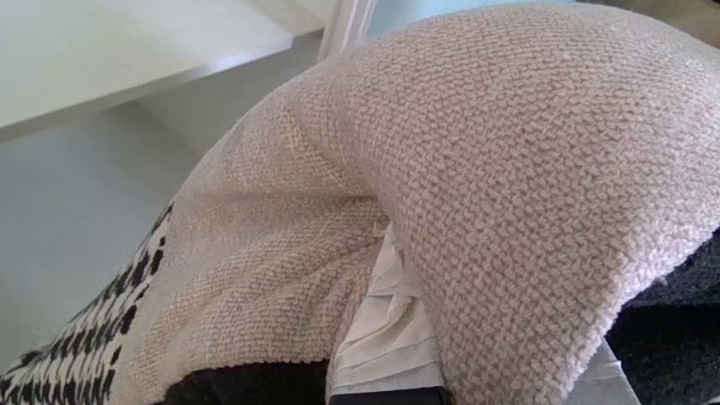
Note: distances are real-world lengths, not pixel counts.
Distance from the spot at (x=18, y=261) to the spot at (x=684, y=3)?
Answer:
Approx. 1936 mm
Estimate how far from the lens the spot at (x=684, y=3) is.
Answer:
Approx. 1671 mm
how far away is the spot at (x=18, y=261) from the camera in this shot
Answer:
Approx. 1014 mm
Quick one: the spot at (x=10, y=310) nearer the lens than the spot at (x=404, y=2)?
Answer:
No
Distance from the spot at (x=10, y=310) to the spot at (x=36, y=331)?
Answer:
Approx. 62 mm
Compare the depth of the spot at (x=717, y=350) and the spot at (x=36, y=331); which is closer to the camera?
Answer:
The spot at (x=717, y=350)
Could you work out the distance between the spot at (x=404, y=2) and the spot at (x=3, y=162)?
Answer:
Approx. 860 mm
